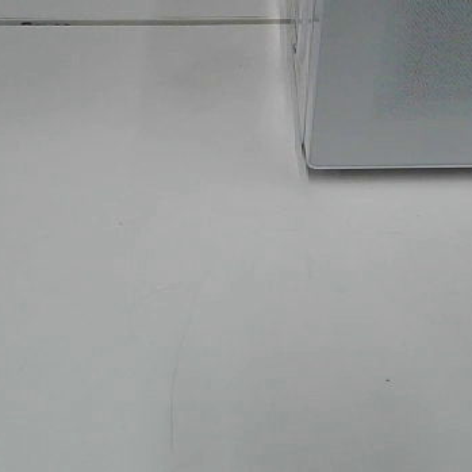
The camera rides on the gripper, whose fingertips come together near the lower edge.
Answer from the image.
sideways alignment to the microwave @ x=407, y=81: 12.2 centimeters right
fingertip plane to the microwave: 38.9 centimeters
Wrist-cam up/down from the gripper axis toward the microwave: Up
